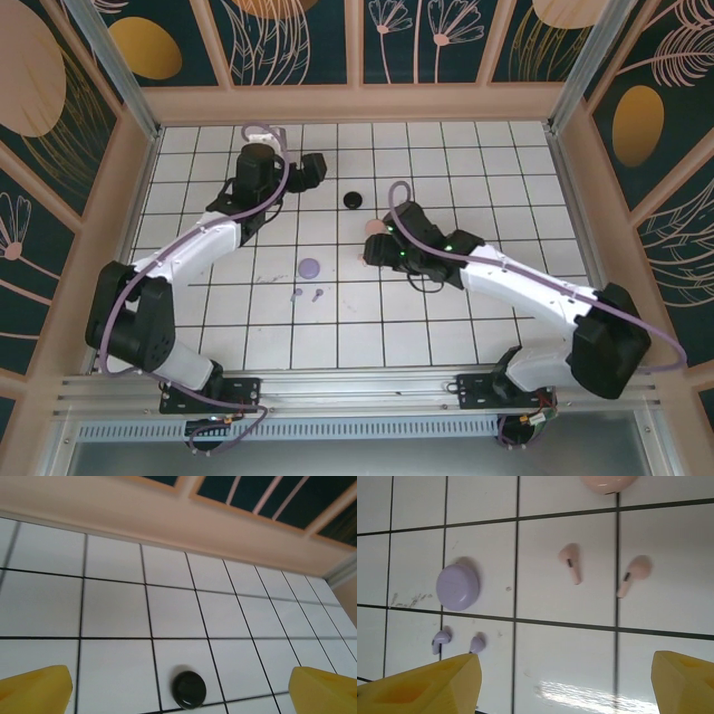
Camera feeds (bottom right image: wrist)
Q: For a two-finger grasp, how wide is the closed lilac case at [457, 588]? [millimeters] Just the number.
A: 47
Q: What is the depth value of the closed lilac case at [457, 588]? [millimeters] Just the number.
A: 258
